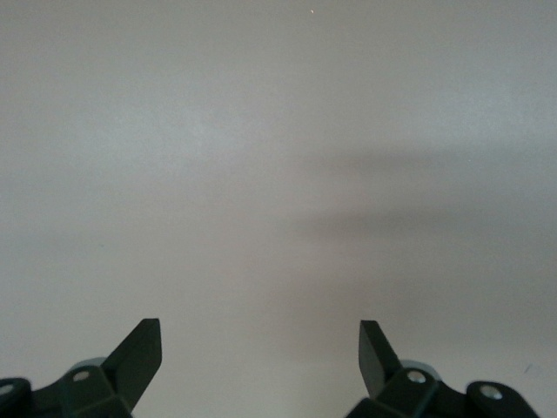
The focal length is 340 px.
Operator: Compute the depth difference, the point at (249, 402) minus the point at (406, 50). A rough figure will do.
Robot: approximately 120 mm
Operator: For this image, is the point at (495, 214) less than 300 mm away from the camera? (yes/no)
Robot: no
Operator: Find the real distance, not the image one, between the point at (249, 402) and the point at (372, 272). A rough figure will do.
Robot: approximately 318 mm
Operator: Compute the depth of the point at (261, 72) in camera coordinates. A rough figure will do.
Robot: approximately 487 mm
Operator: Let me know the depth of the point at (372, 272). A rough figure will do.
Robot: approximately 541 mm
